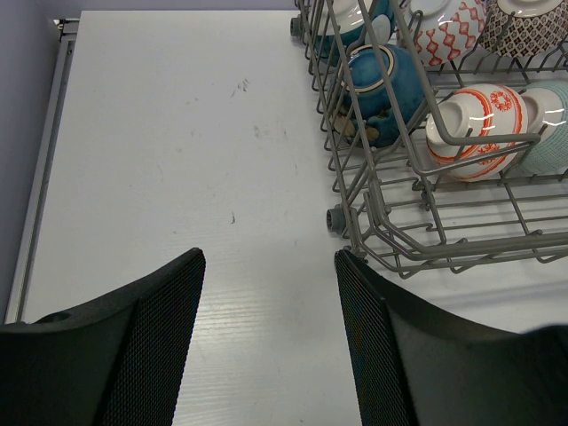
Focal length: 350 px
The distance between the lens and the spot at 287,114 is 50cm.
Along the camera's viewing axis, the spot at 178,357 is 12cm out.
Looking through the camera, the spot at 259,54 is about 54cm away.
